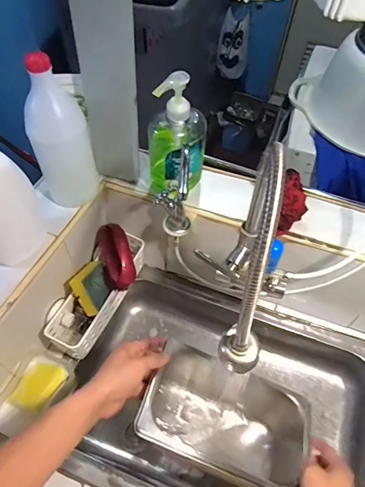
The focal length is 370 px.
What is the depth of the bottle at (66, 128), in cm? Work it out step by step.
Edge pixels: (27, 53), (86, 203)
Actual size ~ 24.4 cm
Size in pixels = sqrt((86 - 27)**2 + (203 - 53)**2) = 161 px
Depth = focal length * actual size / size in pixels = 370 * 24.4 / 161 = 56.1 cm
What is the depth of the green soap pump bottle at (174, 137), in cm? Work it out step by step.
Edge pixels: (174, 71), (173, 197)
Actual size ~ 20.1 cm
Size in pixels = sqrt((174 - 173)**2 + (197 - 71)**2) = 126 px
Depth = focal length * actual size / size in pixels = 370 * 20.1 / 126 = 59.0 cm
